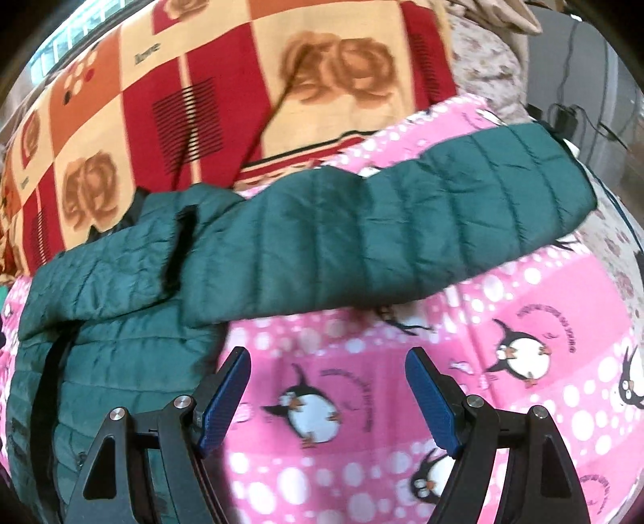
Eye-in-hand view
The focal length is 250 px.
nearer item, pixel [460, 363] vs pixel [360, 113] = pixel [460, 363]
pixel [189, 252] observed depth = 0.207 m
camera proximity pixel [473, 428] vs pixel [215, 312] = pixel [473, 428]
